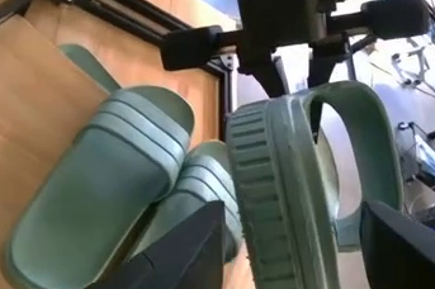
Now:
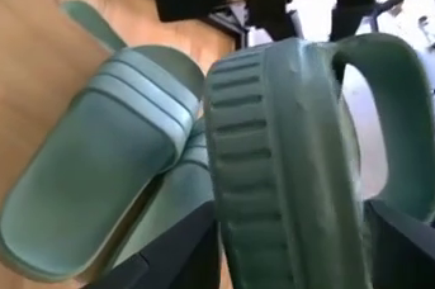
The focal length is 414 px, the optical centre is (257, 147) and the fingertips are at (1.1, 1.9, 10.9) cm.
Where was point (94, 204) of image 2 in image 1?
[96, 230]
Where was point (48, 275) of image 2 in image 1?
out of view
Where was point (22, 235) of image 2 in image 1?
[31, 258]
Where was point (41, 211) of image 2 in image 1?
[47, 236]
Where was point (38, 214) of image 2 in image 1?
[45, 240]
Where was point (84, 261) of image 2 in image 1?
[85, 282]
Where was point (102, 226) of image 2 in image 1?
[102, 250]
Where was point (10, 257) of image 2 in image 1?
[20, 279]
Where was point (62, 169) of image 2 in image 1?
[68, 198]
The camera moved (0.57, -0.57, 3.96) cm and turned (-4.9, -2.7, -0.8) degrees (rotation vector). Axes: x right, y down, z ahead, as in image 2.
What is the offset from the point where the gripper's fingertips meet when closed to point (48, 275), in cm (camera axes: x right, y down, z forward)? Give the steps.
In image 1: out of view, so can't triangulate
Estimated depth ≈ 28.7 cm
Right of the camera ≈ -14.6 cm
Down from the camera ≈ 9.0 cm
Offset = (right, down, depth) - fingertips = (-14.6, 9.0, 28.7) - (1.1, 1.9, 10.9) = (-15.7, 7.1, 17.8) cm
Between the fingers? no
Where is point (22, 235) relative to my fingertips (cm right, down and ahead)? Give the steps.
In image 1: (31, 258)
Lens distortion: small
Without the rotation = (31, 258) rotated by (4.9, 2.7, 0.8) degrees = (58, 216)
Parallax in x = 58 - 22 = 36 px
Pixels from centre = 58 - 257 = -199 px
Depth = (focal length × move right - pixels from centre × move ahead) / parallax = (414 × 0.57 - (-199) × 3.96) / 36 = (235.98 - (-788.04)) / 36 = 1024.02 / 36 = 28.4 cm
Right of the camera ≈ -16.4 cm
Down from the camera ≈ 6.1 cm
Offset = (right, down, depth) - fingertips = (-16.4, 6.1, 28.4) - (1.1, 1.9, 10.9) = (-17.5, 4.2, 17.5) cm
Between the fingers? no
